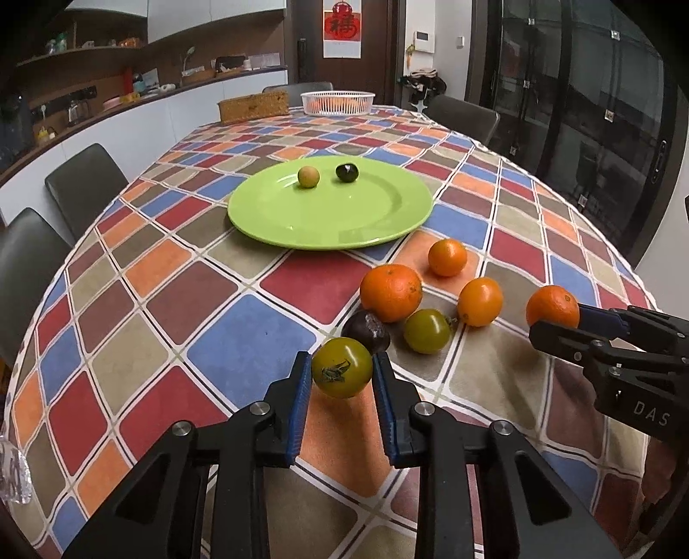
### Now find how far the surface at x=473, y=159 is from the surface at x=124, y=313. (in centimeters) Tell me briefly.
Estimated: 62.3 centimetres.

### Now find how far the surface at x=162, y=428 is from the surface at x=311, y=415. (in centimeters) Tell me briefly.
Estimated: 9.4 centimetres.

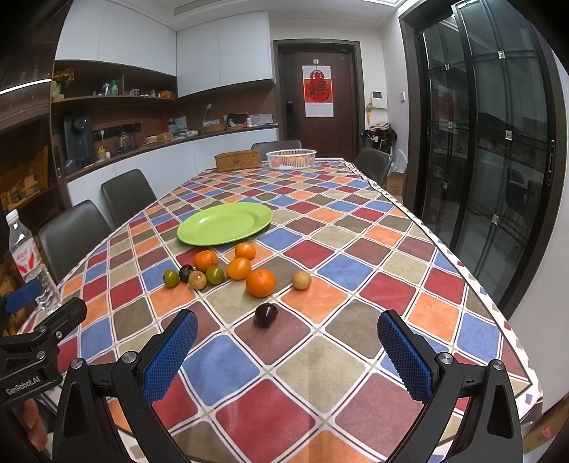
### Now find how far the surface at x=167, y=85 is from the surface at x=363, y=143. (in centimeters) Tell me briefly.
Estimated: 234.3 centimetres.

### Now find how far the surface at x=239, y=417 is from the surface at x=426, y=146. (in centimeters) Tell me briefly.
Estimated: 219.2 centimetres.

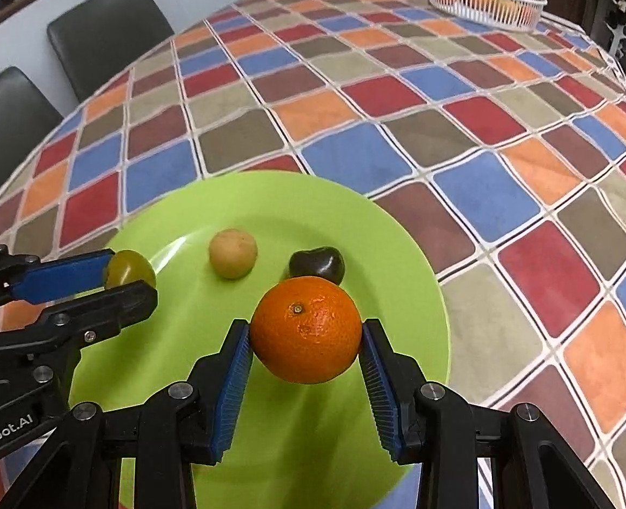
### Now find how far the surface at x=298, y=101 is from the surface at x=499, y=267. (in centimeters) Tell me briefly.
Estimated: 23.7 centimetres.

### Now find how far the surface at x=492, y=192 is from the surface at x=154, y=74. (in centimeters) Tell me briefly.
Estimated: 46.0 centimetres.

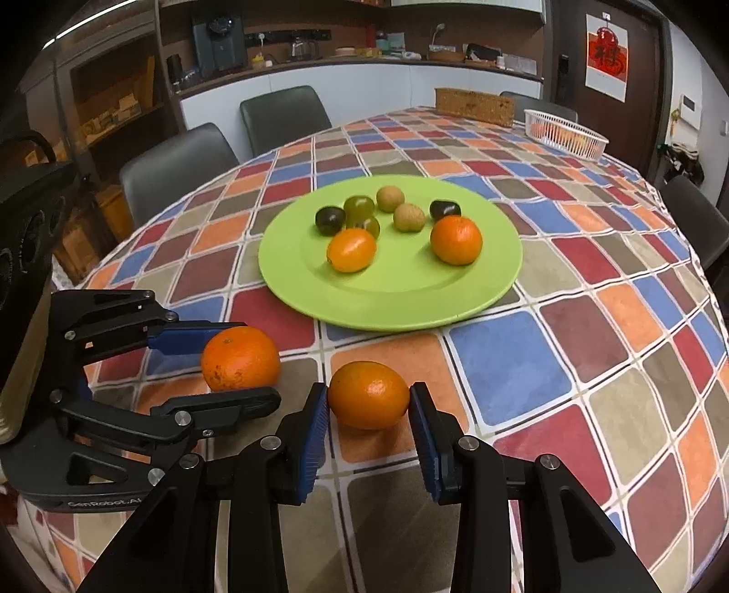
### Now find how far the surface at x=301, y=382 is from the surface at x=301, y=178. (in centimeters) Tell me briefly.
Estimated: 32.5 centimetres.

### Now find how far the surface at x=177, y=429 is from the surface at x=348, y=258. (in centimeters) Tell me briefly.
Estimated: 15.1 centimetres.

